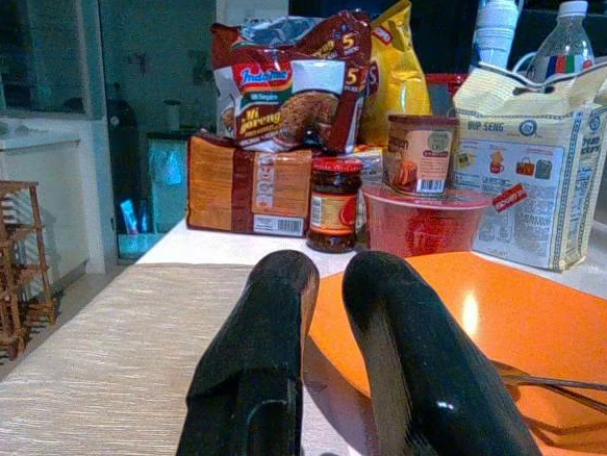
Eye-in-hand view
From the viewpoint of this photo, the surface at (51,447) is 0.204 m away.
From where the picture was taken, the surface at (200,284) is about 0.395 m away.
From the lens, the surface at (125,428) is about 0.218 m away.
The distance from the surface at (125,428) to the surface at (200,284) is 0.185 m.
The estimated depth of the surface at (279,297) from the camera is 0.077 m.
From the look of it, the surface at (94,371) is 0.263 m from the camera.
